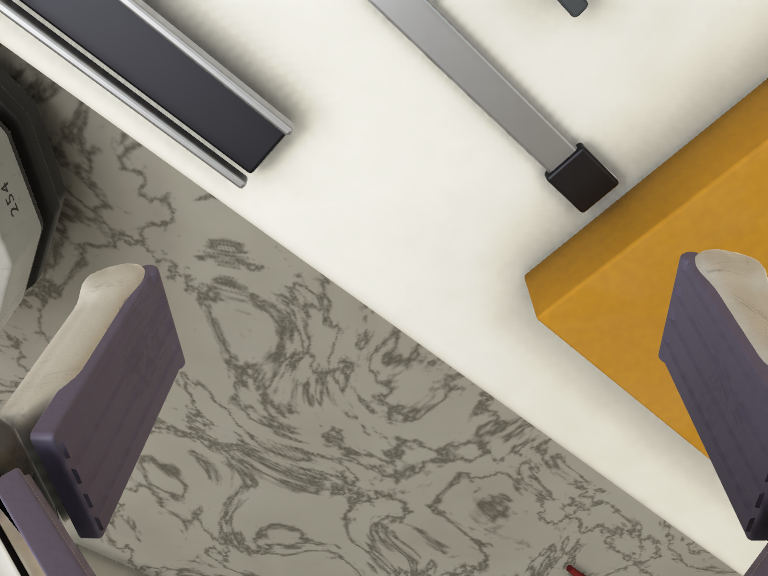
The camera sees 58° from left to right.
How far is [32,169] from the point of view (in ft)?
3.317

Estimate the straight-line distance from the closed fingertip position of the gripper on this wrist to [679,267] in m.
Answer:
0.049

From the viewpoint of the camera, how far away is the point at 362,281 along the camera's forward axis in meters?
0.387

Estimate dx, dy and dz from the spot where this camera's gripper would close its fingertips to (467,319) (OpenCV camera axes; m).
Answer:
(0.042, 0.015, 0.267)

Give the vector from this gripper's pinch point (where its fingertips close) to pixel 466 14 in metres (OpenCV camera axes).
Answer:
(0.030, -0.124, 0.169)

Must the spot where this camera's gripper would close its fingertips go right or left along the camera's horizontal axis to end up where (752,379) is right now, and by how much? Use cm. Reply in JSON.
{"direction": "right", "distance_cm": 4.7}

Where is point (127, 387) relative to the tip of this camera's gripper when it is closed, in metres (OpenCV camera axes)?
(-0.050, 0.013, -0.018)

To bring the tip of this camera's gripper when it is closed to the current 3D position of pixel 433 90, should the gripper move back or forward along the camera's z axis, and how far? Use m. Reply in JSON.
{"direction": "forward", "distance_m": 0.189}

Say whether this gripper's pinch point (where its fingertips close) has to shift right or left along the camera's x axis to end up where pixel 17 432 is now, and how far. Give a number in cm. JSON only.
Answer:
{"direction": "left", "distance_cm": 5.9}

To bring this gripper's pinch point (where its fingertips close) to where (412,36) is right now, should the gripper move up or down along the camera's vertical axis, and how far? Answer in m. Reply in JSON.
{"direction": "up", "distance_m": 0.114}

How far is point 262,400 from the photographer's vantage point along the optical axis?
143.1cm

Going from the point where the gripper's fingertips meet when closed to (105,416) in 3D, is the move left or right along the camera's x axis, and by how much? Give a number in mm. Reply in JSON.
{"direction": "left", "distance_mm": 50}

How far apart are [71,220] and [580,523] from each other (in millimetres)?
1313

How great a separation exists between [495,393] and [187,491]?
1329 millimetres

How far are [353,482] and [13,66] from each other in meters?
1.063

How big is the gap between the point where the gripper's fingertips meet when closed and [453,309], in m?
0.265

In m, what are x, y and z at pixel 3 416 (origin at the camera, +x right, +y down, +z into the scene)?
(-0.055, 0.019, 0.101)

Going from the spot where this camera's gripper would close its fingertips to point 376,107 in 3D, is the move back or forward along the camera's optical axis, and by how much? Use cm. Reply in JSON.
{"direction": "forward", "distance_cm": 19.3}

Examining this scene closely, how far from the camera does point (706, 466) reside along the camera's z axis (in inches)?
18.85

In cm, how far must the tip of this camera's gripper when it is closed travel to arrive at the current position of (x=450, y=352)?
28.6
